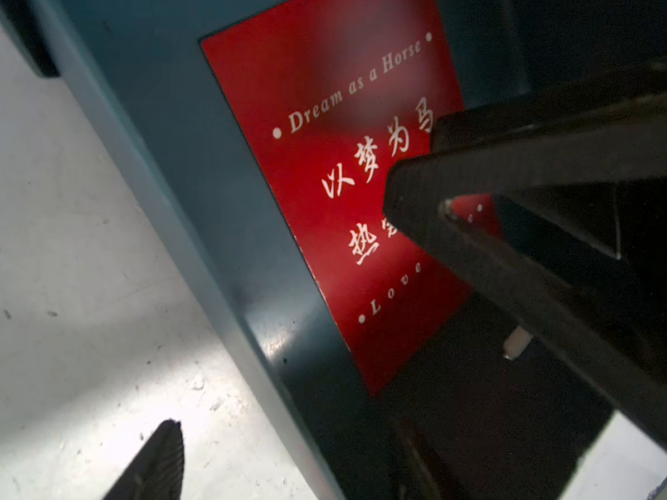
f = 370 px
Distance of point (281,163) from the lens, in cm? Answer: 12 cm
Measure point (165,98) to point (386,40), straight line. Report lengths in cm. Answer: 9 cm
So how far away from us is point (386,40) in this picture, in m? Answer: 0.14 m
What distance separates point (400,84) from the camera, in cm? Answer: 15 cm
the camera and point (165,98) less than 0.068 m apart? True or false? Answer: False
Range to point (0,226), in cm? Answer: 8 cm
